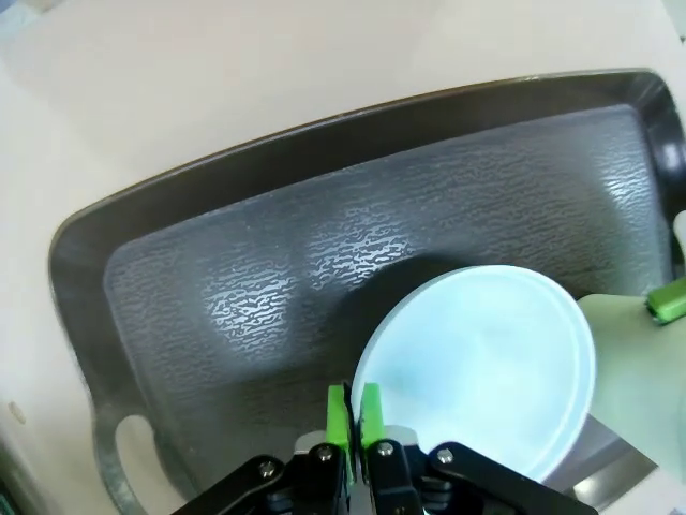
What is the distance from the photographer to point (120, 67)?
6.22 inches

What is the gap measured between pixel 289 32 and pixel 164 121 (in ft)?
0.254

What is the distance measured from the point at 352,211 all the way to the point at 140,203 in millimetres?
97

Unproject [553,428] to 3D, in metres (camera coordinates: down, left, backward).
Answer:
(0.071, -0.095, -0.142)

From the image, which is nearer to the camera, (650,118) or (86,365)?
(86,365)

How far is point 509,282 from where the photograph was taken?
139 millimetres

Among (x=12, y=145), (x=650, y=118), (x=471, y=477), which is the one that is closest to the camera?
(x=471, y=477)

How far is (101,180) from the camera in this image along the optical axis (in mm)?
160

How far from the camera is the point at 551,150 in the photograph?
0.198 metres

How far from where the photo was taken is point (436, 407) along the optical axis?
0.486 feet

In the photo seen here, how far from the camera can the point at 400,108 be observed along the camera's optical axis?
0.530ft

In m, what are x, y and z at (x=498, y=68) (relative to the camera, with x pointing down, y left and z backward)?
(-0.117, -0.096, -0.196)

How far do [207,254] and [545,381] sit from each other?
0.160m

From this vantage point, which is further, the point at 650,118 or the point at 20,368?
the point at 650,118

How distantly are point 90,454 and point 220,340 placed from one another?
108 mm

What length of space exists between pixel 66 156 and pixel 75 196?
2.3 cm

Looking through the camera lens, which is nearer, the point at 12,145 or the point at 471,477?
the point at 471,477

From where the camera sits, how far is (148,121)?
0.163 metres

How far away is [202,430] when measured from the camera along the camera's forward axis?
178 millimetres

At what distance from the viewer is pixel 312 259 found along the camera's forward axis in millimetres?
182

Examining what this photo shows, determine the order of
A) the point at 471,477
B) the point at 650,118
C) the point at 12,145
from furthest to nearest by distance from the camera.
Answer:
the point at 650,118
the point at 12,145
the point at 471,477

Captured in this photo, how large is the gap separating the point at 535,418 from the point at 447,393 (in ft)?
0.144

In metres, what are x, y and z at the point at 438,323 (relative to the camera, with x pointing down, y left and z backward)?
(0.022, -0.040, -0.147)
